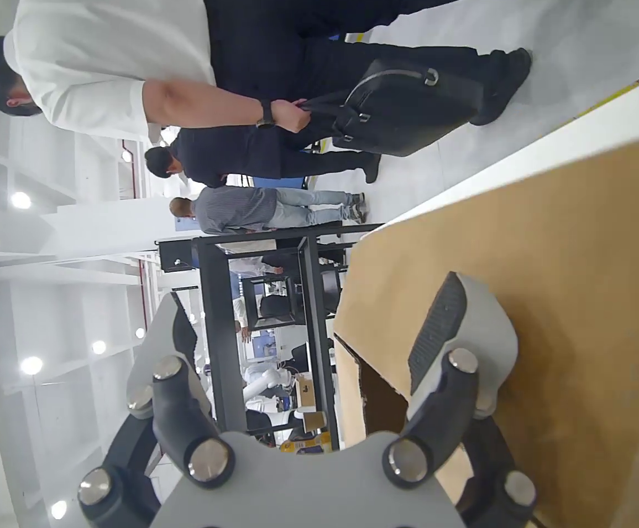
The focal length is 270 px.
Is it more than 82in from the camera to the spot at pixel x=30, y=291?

yes

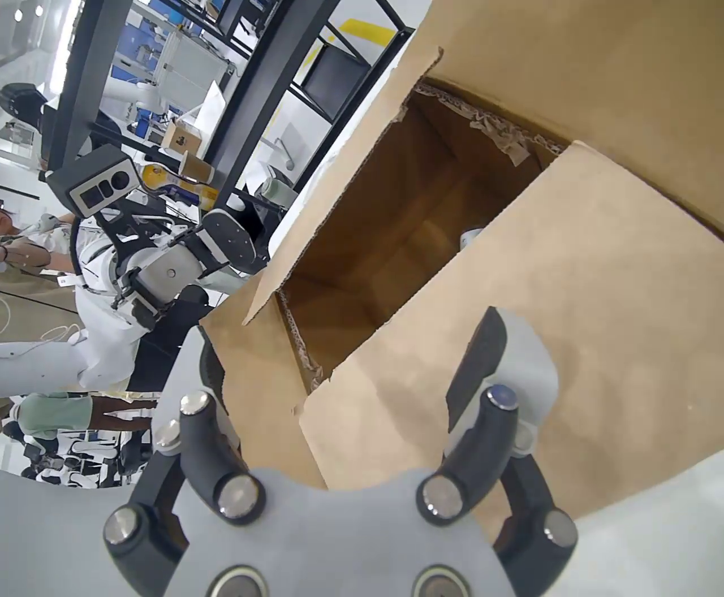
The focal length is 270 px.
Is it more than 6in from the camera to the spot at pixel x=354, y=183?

yes

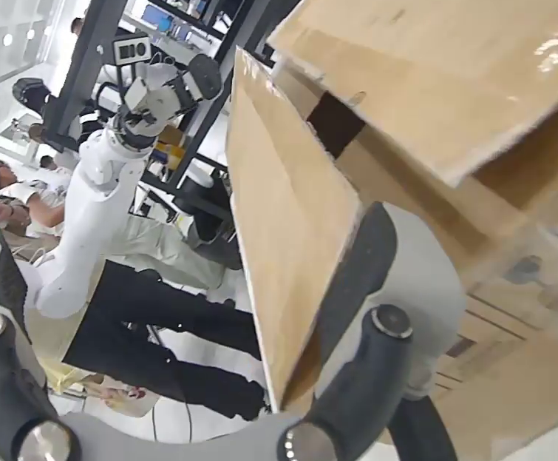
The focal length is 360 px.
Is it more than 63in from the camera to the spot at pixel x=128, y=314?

no

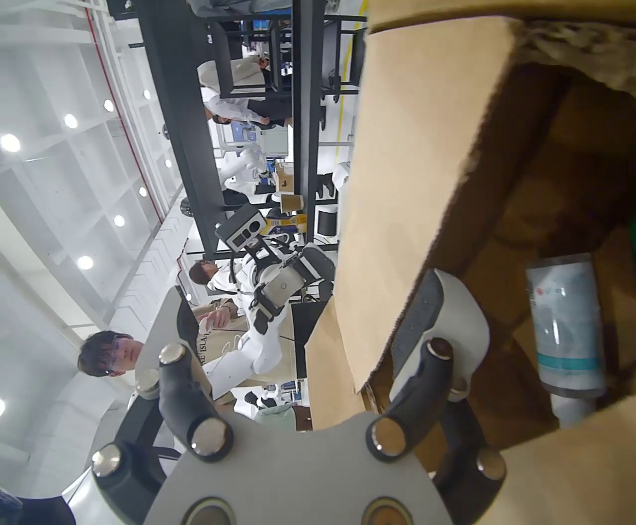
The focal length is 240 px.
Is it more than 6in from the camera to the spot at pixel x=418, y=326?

no

